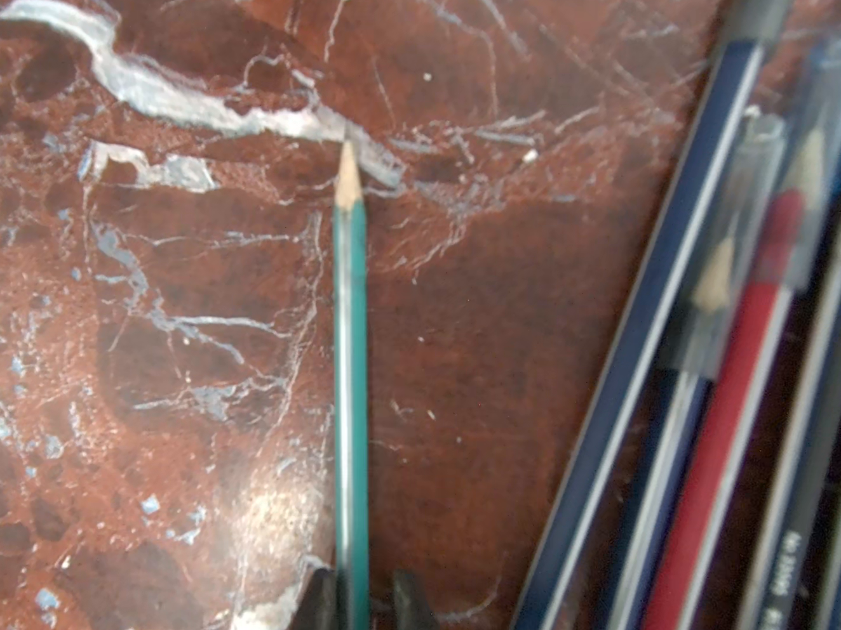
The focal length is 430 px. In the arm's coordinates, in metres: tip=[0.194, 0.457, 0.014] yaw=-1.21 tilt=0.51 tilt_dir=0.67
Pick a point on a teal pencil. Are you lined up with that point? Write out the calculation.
Teal pencil: pixel (350, 209)
Where the gripper would land: (363, 588)
Error right in the picture: about -0.004 m
Error up in the picture: about 0.078 m
Picture right, in the arm's axes = (cos(yaw), sin(yaw)) = (cos(-1.21), sin(-1.21)) = (0.353, -0.936)
Picture up, in the arm's axes = (-sin(yaw), cos(yaw)) = (0.936, 0.353)
Move = error right * picture right + error up * picture up = -0.004 * (0.353, -0.936) + 0.078 * (0.936, 0.353) = (0.072, 0.031) m
New position = tip + move = (0.194, 0.457) + (0.072, 0.031) = (0.266, 0.488) m
Distance to move = sqrt(0.072^2 + 0.031^2) = 0.078 m
Lined up (within 0.02 m)? 0.078 >= 0.02, so no
